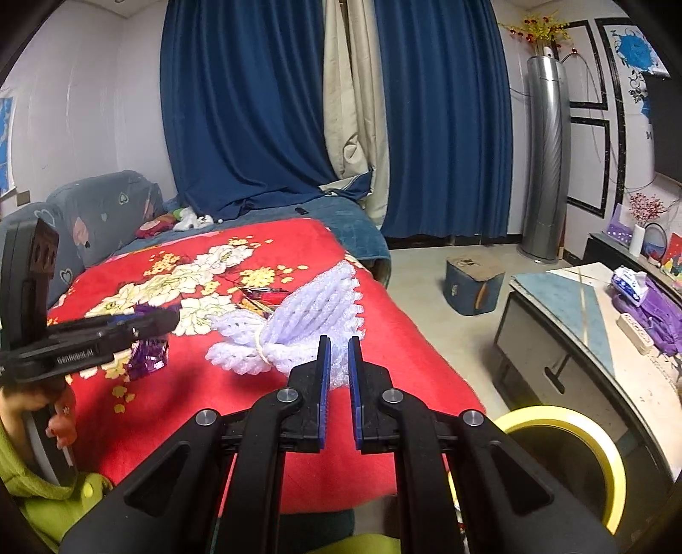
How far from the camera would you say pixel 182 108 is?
124.5 cm

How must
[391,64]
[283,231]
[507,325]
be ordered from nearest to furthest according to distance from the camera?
[283,231]
[507,325]
[391,64]

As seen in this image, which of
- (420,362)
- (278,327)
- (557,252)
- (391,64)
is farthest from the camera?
(557,252)

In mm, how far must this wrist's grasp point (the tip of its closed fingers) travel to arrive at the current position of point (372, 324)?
197

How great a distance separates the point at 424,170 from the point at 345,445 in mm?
1877

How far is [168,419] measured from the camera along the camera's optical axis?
19.0 centimetres

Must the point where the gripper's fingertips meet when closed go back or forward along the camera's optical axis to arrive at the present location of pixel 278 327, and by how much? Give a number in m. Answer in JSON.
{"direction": "forward", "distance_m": 0.035}

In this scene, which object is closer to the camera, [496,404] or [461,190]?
[496,404]

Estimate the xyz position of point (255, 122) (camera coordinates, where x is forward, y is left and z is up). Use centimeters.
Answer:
(146.7, 56.6, 105.7)

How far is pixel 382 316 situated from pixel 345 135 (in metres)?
1.496

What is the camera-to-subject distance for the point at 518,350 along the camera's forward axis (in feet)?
2.204

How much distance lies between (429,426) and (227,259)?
54.7 cm

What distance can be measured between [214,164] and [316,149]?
27.28 inches

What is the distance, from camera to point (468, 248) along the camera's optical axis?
199.5 cm

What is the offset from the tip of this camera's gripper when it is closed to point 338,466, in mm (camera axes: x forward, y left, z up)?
(40, 2, -112)

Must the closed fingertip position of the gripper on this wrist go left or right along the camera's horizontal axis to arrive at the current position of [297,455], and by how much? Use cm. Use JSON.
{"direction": "left", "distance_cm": 3.5}

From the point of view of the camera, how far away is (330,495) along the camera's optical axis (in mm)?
157

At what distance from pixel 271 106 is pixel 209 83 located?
1.611 feet

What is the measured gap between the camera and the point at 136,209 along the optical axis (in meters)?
1.340

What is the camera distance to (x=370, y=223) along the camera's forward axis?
3.816ft

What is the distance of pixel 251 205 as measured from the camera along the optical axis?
1520mm

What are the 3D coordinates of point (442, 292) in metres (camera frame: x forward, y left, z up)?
(1.436, -0.597, -0.073)

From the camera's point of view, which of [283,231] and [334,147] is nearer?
[283,231]

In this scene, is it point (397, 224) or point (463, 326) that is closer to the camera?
point (463, 326)

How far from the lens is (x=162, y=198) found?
1621mm

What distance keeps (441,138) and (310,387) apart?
1997mm

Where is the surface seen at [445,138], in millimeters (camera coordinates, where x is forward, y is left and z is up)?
(1593, -776, 1033)
